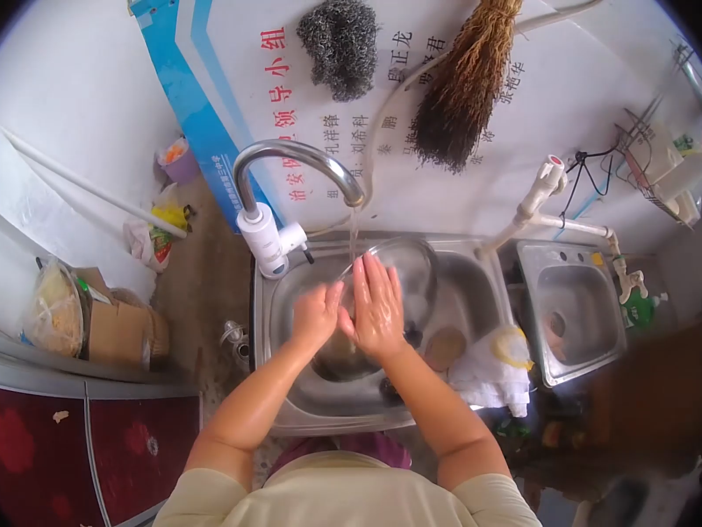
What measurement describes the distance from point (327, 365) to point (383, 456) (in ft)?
0.828

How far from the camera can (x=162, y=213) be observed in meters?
1.380

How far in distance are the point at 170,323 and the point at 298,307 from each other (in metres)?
1.246

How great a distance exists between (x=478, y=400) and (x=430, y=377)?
19.7cm

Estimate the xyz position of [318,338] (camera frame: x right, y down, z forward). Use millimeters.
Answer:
(-44, 103, 363)

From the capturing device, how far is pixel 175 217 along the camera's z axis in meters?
1.409

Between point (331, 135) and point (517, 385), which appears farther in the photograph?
point (517, 385)

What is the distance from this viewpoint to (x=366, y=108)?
0.301 m

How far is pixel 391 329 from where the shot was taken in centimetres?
38.6

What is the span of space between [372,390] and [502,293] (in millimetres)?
368

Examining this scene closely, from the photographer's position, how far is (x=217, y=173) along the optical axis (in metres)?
0.365

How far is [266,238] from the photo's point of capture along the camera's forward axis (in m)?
0.379

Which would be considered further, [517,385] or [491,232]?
[491,232]

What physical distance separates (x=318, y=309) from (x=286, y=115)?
264 millimetres

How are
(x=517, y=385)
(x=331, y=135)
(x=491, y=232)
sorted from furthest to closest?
(x=491, y=232)
(x=517, y=385)
(x=331, y=135)

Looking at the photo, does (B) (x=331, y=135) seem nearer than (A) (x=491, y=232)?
Yes

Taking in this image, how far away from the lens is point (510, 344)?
460 mm

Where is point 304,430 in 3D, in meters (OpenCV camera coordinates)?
(-0.080, 0.292, 0.404)

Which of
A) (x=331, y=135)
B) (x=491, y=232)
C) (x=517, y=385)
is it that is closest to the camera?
(x=331, y=135)

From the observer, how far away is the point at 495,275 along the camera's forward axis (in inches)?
21.01

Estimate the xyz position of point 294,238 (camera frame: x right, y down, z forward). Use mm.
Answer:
(-95, -42, 451)

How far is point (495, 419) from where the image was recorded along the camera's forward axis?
1.088 metres

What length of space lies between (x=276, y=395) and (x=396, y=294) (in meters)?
0.231
